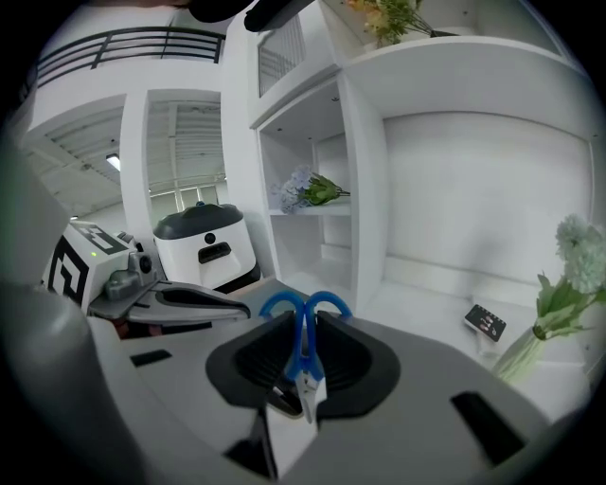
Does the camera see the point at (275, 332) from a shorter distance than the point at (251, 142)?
Yes
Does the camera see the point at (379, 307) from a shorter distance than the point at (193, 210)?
Yes
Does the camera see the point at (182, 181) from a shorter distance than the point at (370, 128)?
No
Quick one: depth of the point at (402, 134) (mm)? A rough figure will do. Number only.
298
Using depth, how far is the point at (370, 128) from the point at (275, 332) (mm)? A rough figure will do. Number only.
366
